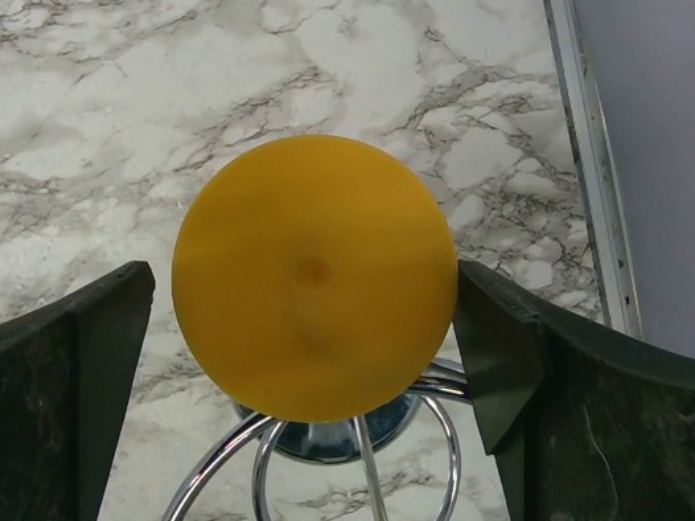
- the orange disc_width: 7.2 cm
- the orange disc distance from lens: 13.3 cm
